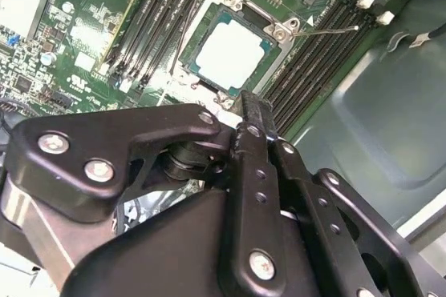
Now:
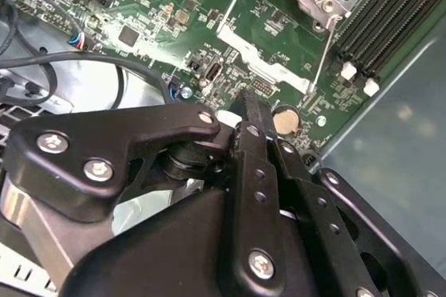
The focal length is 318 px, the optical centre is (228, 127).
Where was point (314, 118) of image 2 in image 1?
hidden
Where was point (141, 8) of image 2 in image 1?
[94, 106]
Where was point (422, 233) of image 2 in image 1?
hidden
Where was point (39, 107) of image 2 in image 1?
hidden
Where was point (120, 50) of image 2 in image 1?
hidden
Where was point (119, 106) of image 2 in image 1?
hidden
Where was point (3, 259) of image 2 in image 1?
out of view
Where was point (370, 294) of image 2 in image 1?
on the gripper
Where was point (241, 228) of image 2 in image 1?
on the gripper
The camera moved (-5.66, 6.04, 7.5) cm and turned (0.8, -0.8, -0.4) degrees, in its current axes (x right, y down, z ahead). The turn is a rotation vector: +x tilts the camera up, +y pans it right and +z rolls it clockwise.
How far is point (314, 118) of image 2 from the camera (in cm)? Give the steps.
In image 1: hidden, so can't triangulate
Estimated depth ≈ 23.7 cm
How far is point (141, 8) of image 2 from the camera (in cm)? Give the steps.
In image 1: (94, 106)
Lens distortion: small
Without the rotation = (94, 106) rotated by (-0.8, 0.8, 0.4) degrees = (99, 110)
Shift in y = 110 - 8 = 102 px
Pixels from centre = 110 - 127 = -17 px
Depth = (focal length × move down - pixels from centre × move ahead) / shift = (318 × 6.04 - (-17) × 7.5) / 102 = (1920.72 - (-127.5)) / 102 = 2048.22 / 102 = 20.1 cm
